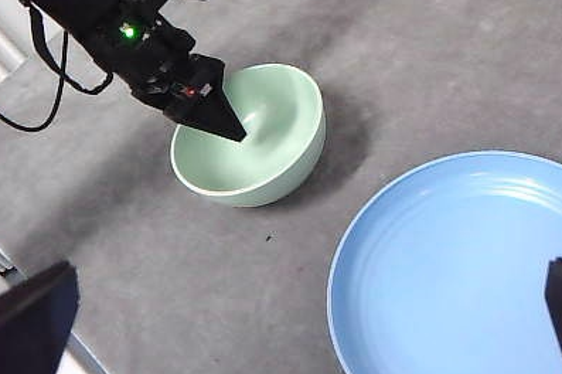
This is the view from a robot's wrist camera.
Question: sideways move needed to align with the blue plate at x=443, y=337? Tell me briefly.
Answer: Approximately 83mm right.

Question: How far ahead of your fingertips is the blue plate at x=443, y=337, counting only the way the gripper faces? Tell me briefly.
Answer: 224mm ahead.

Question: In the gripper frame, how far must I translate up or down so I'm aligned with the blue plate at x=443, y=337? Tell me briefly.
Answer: About 198mm down.

